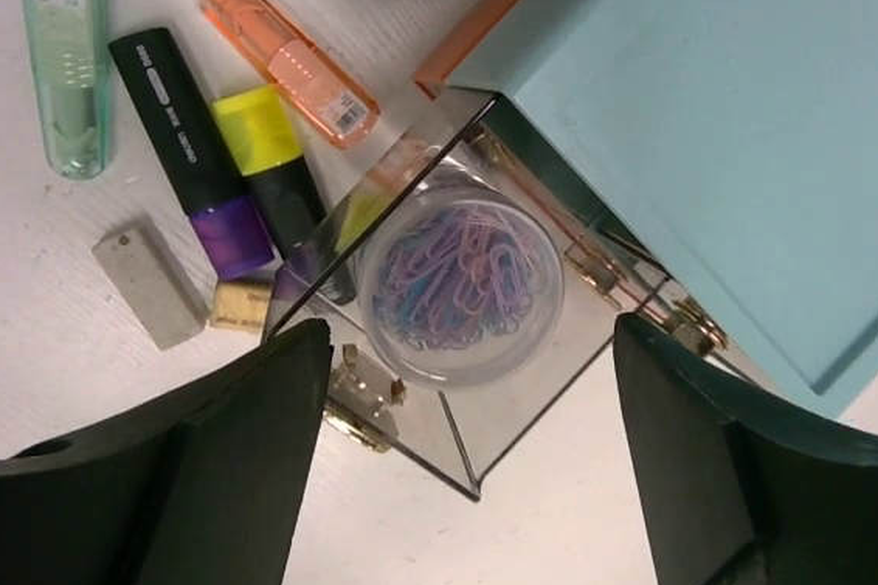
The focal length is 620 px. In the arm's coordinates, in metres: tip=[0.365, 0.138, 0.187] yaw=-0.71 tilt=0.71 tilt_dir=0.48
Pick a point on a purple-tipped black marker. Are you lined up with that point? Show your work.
Purple-tipped black marker: at (188, 152)
Where the gripper would land if lowered vertically: (385, 221)
Gap right in the picture ~ -0.081 m
Gap up in the picture ~ 0.037 m
Picture right, in the arm's axes = (cos(yaw), sin(yaw)) = (cos(-0.71), sin(-0.71)) = (0.758, -0.652)
Picture up, in the arm's axes = (-sin(yaw), cos(yaw)) = (0.652, 0.758)
Move = gap right * picture right + gap up * picture up = -0.081 * (0.758, -0.652) + 0.037 * (0.652, 0.758) = (-0.037, 0.081) m
Goal = tip + move = (0.365, 0.138) + (-0.037, 0.081) = (0.328, 0.219) m
Length of the move = sqrt((-0.037)**2 + 0.081**2) = 0.089 m
Lined up (within 0.02 m)? 0.089 >= 0.02, so no
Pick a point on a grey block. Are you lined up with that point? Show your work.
Grey block: at (146, 283)
Where the gripper would land if lowered vertically: (385, 221)
Gap right in the picture ~ -0.105 m
Gap up in the picture ~ -0.019 m
Picture right, in the arm's axes = (cos(yaw), sin(yaw)) = (cos(-0.71), sin(-0.71)) = (0.758, -0.652)
Picture up, in the arm's axes = (-sin(yaw), cos(yaw)) = (0.652, 0.758)
Move = gap right * picture right + gap up * picture up = -0.105 * (0.758, -0.652) + (-0.019) * (0.652, 0.758) = (-0.092, 0.054) m
Goal = tip + move = (0.365, 0.138) + (-0.092, 0.054) = (0.273, 0.192) m
Length of the move = sqrt((-0.092)**2 + 0.054**2) = 0.107 m
Lined up (within 0.02 m)? 0.107 >= 0.02, so no
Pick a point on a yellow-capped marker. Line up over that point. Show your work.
Yellow-capped marker: at (275, 169)
Where the gripper would land if lowered vertically: (385, 221)
Gap right in the picture ~ -0.047 m
Gap up in the picture ~ 0.029 m
Picture right, in the arm's axes = (cos(yaw), sin(yaw)) = (cos(-0.71), sin(-0.71)) = (0.758, -0.652)
Picture up, in the arm's axes = (-sin(yaw), cos(yaw)) = (0.652, 0.758)
Move = gap right * picture right + gap up * picture up = -0.047 * (0.758, -0.652) + 0.029 * (0.652, 0.758) = (-0.017, 0.053) m
Goal = tip + move = (0.365, 0.138) + (-0.017, 0.053) = (0.348, 0.191) m
Length of the move = sqrt((-0.017)**2 + 0.053**2) = 0.056 m
Lined up to begin with (within 0.02 m)? 0.056 >= 0.02, so no
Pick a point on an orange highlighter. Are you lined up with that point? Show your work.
Orange highlighter: at (290, 58)
Where the gripper would land if lowered vertically: (385, 221)
Gap right in the picture ~ -0.038 m
Gap up in the picture ~ 0.074 m
Picture right, in the arm's axes = (cos(yaw), sin(yaw)) = (cos(-0.71), sin(-0.71)) = (0.758, -0.652)
Picture up, in the arm's axes = (-sin(yaw), cos(yaw)) = (0.652, 0.758)
Move = gap right * picture right + gap up * picture up = -0.038 * (0.758, -0.652) + 0.074 * (0.652, 0.758) = (0.019, 0.081) m
Goal = tip + move = (0.365, 0.138) + (0.019, 0.081) = (0.384, 0.219) m
Length of the move = sqrt(0.019**2 + 0.081**2) = 0.083 m
Lined up (within 0.02 m)? 0.083 >= 0.02, so no
